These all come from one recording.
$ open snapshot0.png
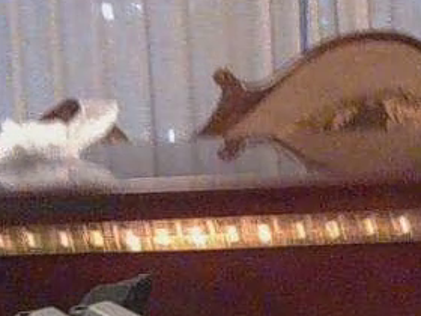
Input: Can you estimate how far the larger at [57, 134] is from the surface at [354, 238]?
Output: 38.7 centimeters
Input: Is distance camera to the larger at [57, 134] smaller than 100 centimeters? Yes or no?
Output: yes
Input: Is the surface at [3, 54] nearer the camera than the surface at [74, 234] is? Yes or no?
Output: no
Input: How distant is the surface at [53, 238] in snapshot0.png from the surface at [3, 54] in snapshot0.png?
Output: 263.9 centimeters
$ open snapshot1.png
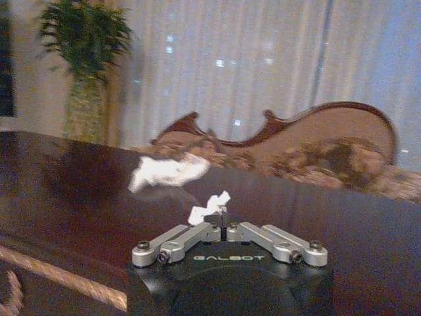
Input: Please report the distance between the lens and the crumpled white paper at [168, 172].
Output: 47.2 centimeters
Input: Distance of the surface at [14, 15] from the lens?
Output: 230.3 centimeters
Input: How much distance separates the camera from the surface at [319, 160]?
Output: 148.8 centimeters
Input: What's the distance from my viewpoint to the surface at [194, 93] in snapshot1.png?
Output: 262.4 centimeters
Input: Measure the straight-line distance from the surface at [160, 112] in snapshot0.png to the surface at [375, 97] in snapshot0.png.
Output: 124.2 centimeters
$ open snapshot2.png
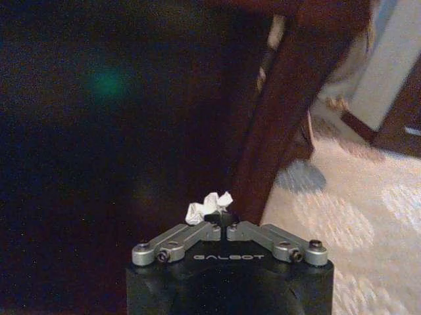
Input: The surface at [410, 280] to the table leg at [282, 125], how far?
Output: 87.0 centimeters
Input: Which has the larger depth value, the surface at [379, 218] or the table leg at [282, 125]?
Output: the surface at [379, 218]
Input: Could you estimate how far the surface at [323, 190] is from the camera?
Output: 121.4 centimeters
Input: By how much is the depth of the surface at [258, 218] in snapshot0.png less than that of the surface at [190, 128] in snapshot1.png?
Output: 163.8 centimeters
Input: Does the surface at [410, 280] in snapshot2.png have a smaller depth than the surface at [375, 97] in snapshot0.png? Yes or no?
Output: yes
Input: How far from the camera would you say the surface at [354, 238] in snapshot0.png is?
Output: 37.7 centimeters
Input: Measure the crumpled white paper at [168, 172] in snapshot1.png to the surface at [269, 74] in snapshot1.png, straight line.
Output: 215.1 centimeters
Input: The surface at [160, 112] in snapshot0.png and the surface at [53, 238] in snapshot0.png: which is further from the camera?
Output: the surface at [160, 112] in snapshot0.png
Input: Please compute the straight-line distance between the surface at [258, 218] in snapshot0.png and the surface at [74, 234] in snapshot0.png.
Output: 12.3 centimeters
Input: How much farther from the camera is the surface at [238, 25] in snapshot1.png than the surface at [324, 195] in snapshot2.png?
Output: 119.1 centimeters
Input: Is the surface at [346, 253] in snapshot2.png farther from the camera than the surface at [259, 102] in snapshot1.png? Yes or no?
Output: no
